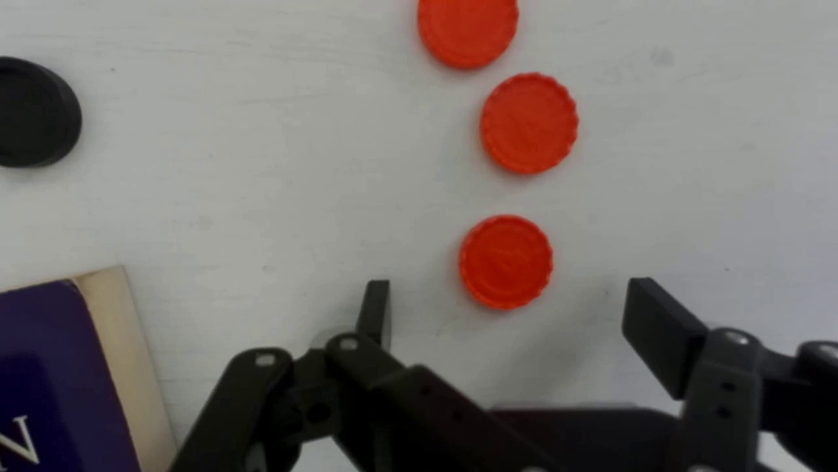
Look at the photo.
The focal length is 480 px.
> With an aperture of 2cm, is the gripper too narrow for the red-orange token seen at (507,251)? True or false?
true
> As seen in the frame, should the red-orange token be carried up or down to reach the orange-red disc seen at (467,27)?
up
